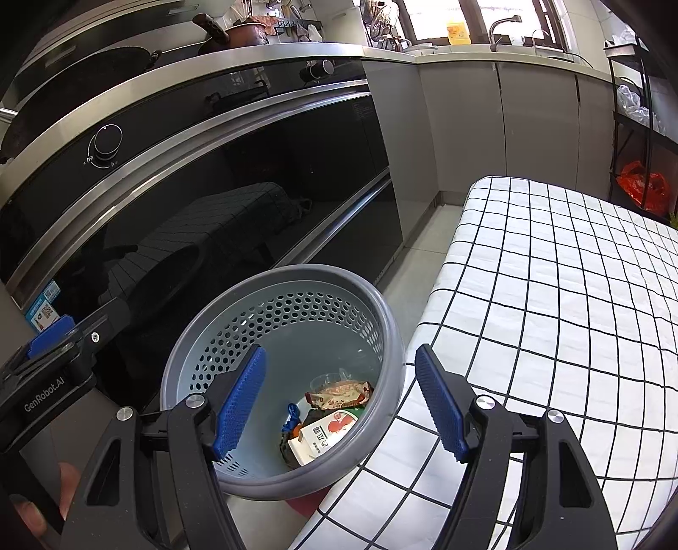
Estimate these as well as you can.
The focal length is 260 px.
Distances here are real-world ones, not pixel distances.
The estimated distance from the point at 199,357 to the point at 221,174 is 27.3 centimeters.
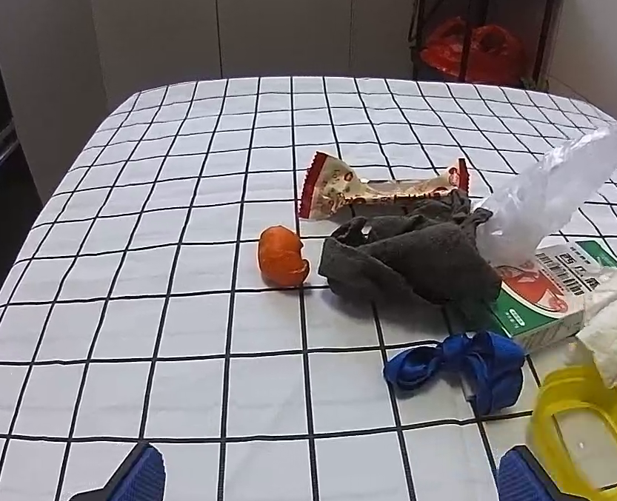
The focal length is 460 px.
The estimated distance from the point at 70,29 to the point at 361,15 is 74.3 centimeters.
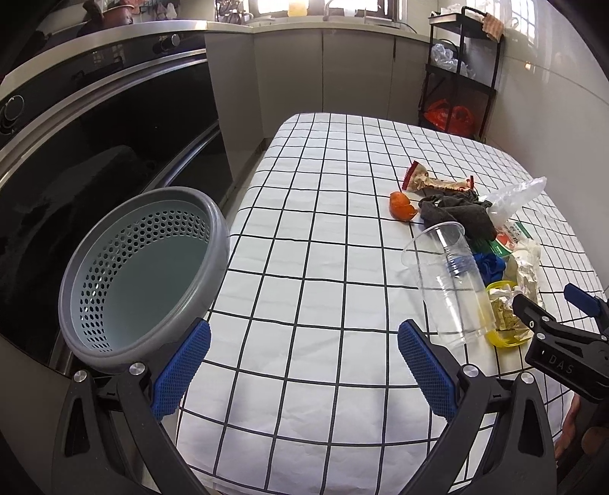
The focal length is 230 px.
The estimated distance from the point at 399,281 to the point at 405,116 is 119.7 centimeters.
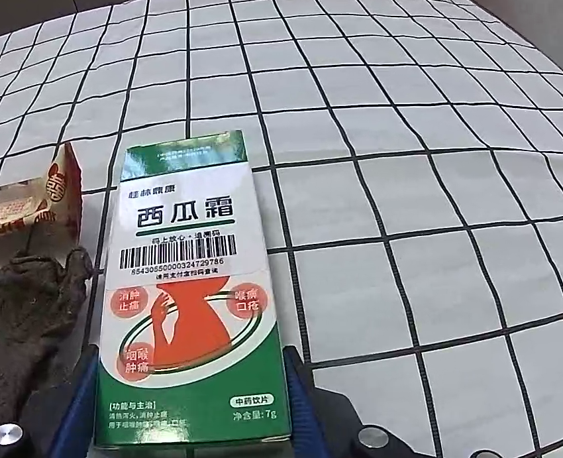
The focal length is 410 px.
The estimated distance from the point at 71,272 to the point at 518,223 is 19.0 centimeters.
